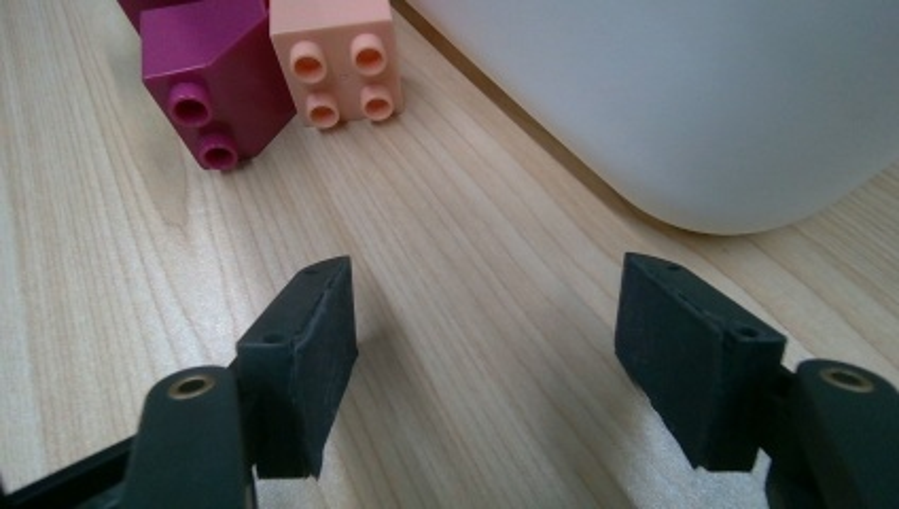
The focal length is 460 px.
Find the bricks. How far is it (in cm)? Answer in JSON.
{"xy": [329, 62], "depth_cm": 12.4}
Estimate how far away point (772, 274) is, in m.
0.117
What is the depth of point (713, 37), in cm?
7.9
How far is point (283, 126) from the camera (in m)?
0.142
